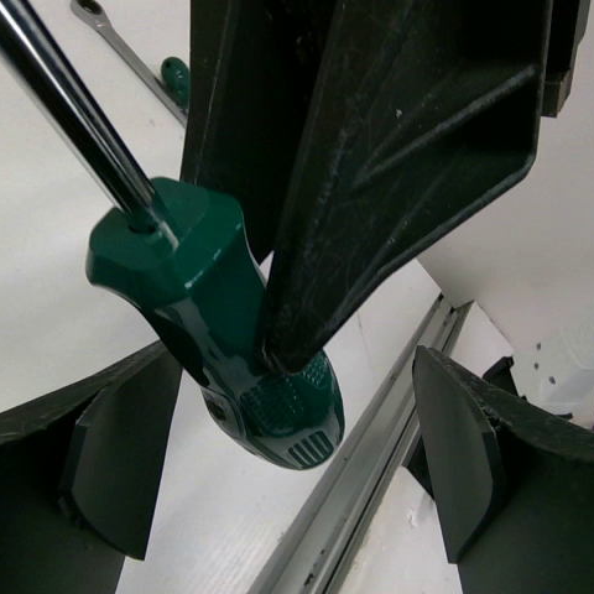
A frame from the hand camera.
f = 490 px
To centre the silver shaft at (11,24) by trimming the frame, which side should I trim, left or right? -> Right.
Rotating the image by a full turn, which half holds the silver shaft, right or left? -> Left.
